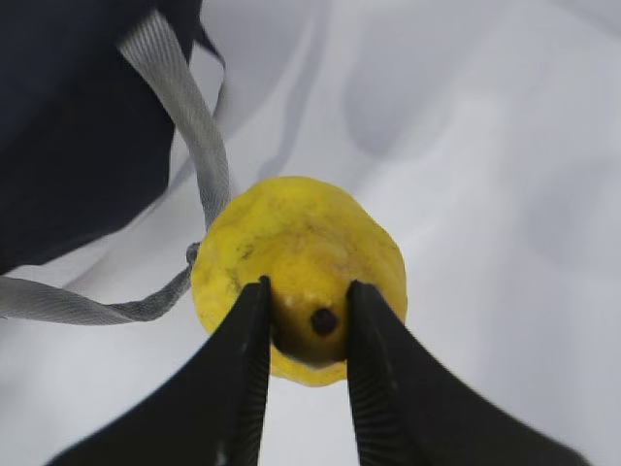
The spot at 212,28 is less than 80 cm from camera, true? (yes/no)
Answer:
Yes
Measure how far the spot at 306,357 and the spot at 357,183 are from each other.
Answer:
26.0 cm
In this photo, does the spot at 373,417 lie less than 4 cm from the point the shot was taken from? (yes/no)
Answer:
No
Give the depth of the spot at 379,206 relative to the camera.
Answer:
35.5 cm
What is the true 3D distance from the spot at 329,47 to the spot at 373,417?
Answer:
34.6 cm
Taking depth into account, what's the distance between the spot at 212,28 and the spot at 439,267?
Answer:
26.3 cm
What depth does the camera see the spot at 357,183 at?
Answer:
35.9 cm
